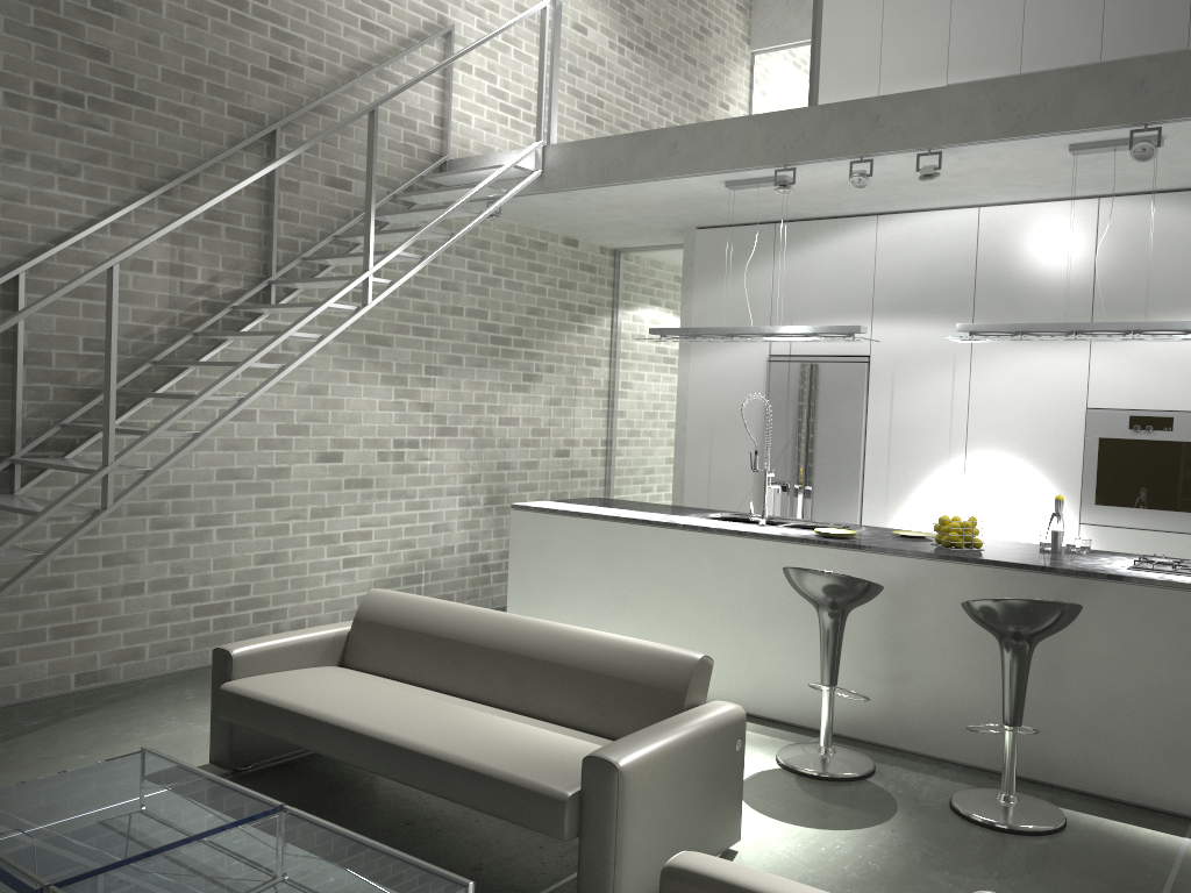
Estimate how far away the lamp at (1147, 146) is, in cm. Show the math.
Edge pixels: (1145, 127), (1145, 161)
Real size ≈ 15.8 cm
Apparent size = 161 - 127 = 34 px
Focal length ≈ 1030 px
Depth = focal length × real size / apparent size = 1030 × 15.8 / 34 = 478.6 cm
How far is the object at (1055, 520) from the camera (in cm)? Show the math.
Edge pixels: (1057, 494), (1056, 554)
Real size ≈ 29.7 cm
Apparent size = √((1057 - 1056)² + (554 - 494)²) = 60 px
Depth = focal length × real size / apparent size = 1030 × 29.7 / 60 = 509.9 cm
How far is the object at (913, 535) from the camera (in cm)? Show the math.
Edge pixels: (893, 534), (933, 536)
Real size ≈ 21.6 cm
Apparent size = √((933 - 893)² + (536 - 534)²) = 40 px
Depth = focal length × real size / apparent size = 1030 × 21.6 / 40 = 556.2 cm
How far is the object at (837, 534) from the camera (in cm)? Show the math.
Edge pixels: (814, 532), (856, 534)
Real size ≈ 21.8 cm
Apparent size = √((856 - 814)² + (534 - 532)²) = 42 px
Depth = focal length × real size / apparent size = 1030 × 21.8 / 42 = 534.6 cm
